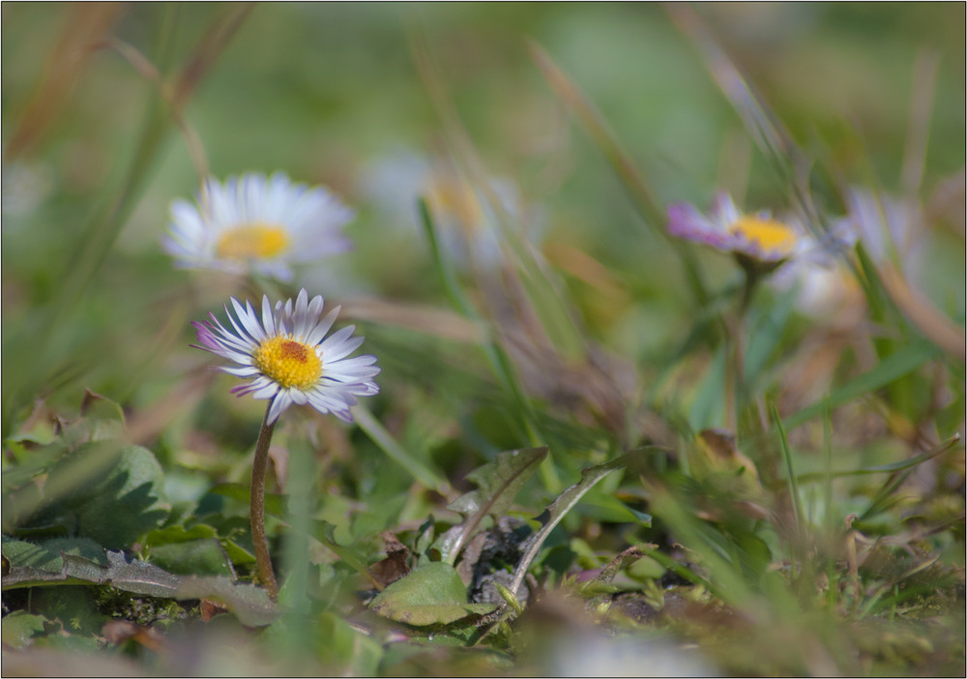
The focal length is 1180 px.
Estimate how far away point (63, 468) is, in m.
0.118
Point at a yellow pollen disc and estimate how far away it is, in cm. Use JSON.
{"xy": [252, 242], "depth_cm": 15.1}
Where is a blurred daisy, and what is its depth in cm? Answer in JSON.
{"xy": [257, 226], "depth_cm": 15.5}
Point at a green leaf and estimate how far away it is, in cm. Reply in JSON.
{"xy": [97, 495], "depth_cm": 11.7}
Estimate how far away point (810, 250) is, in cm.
13.7
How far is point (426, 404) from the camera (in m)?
0.149
